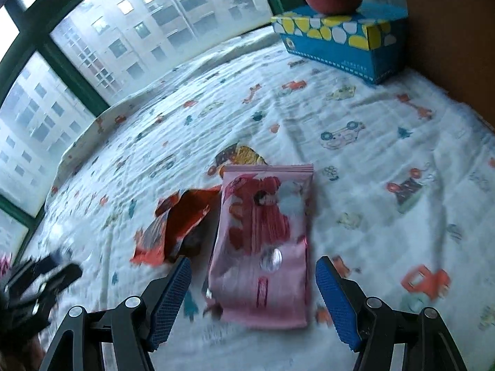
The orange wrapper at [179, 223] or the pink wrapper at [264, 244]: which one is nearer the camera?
The pink wrapper, by the look of it.
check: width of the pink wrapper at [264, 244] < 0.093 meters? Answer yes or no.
Yes
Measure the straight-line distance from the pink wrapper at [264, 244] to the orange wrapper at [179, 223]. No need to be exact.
Looks like 0.08 meters.
